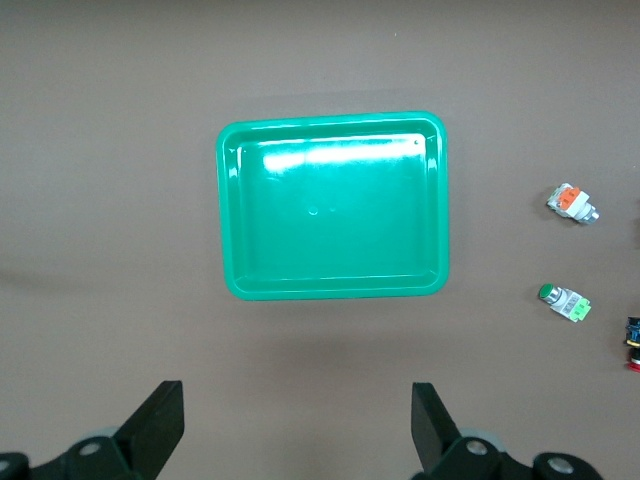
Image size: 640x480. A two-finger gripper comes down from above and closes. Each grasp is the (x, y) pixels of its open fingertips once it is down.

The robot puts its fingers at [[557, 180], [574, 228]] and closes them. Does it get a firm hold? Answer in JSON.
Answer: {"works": true}

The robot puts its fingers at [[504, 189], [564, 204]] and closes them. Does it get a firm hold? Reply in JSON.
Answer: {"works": false, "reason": "finger_hits_object"}

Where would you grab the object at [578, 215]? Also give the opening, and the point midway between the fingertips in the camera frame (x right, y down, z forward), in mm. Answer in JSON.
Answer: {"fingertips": [[558, 223], [584, 188]], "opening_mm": 61, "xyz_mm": [362, -56, 561]}

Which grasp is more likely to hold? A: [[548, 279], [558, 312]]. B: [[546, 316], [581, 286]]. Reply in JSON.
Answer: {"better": "B", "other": "finger_hits_object"}

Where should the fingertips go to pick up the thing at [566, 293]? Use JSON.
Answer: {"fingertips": [[550, 316], [571, 283]]}

